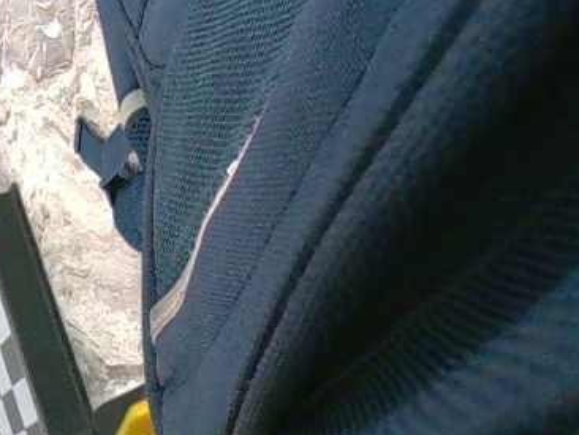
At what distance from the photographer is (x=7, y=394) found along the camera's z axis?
0.556 meters

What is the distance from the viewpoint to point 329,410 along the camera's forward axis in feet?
0.260

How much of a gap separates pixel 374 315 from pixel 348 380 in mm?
10

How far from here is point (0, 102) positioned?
0.574 m

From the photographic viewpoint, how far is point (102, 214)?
45.8 centimetres

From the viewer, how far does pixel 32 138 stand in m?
0.533

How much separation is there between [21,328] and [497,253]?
52.3 centimetres

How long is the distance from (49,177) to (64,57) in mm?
106

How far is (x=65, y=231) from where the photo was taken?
1.666ft

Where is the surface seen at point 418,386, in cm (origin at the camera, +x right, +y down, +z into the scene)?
(1.5, 1.9, 7.0)

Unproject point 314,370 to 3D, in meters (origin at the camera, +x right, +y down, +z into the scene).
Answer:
(0.003, 0.020, 0.080)

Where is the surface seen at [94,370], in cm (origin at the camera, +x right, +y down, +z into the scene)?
(-16.5, 13.0, 50.4)

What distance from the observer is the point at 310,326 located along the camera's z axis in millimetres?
77

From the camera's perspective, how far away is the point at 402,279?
0.240 feet

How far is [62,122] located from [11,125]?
109 mm

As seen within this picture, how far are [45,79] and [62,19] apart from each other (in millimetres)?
59

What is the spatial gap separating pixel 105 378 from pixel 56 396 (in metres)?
0.054

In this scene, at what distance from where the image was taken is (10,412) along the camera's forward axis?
55.4 centimetres
